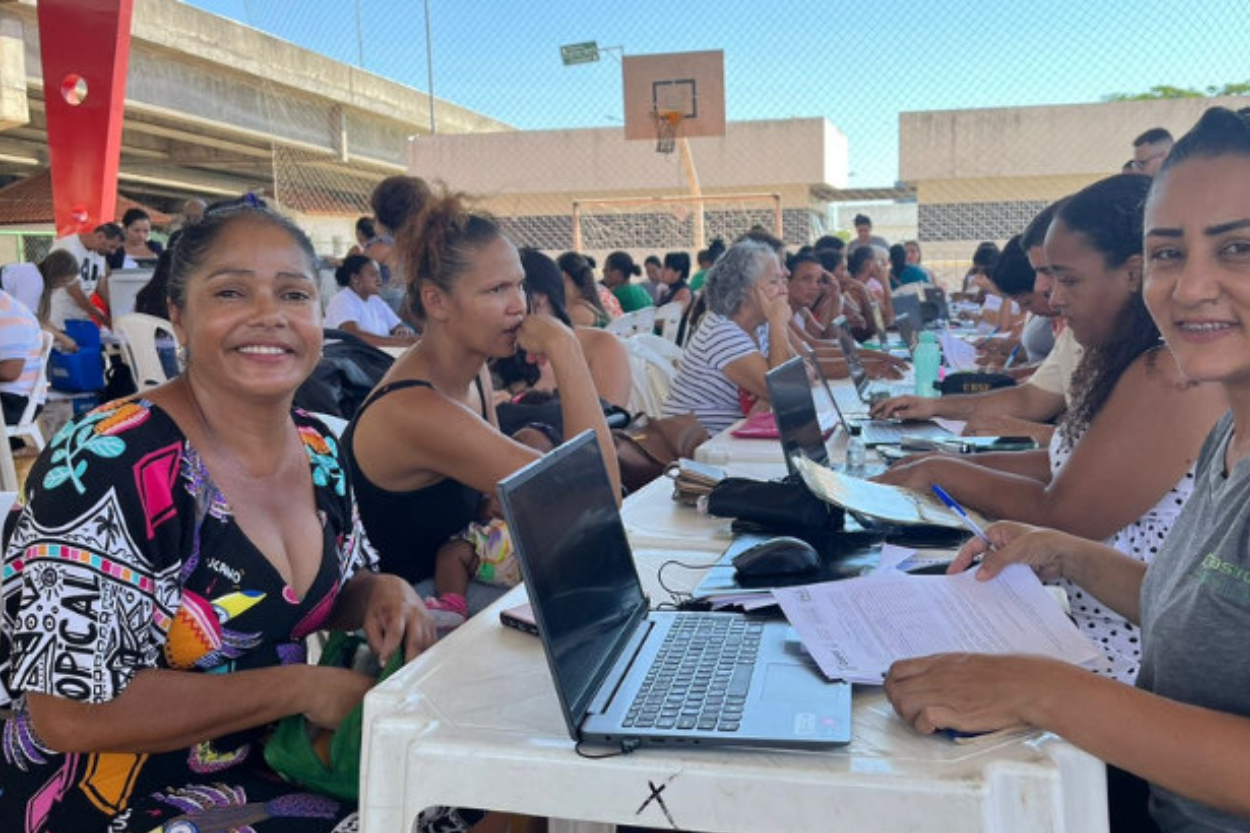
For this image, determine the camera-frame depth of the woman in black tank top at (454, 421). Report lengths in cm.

About 210.0 centimeters

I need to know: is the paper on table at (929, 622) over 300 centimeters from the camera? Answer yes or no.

No

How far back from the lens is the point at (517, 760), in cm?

About 124.7 centimeters

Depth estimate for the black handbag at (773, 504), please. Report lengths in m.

About 1.901 meters

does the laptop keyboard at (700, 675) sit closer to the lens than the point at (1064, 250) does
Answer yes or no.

Yes

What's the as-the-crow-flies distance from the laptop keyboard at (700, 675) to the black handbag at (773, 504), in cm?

About 55.3 centimeters

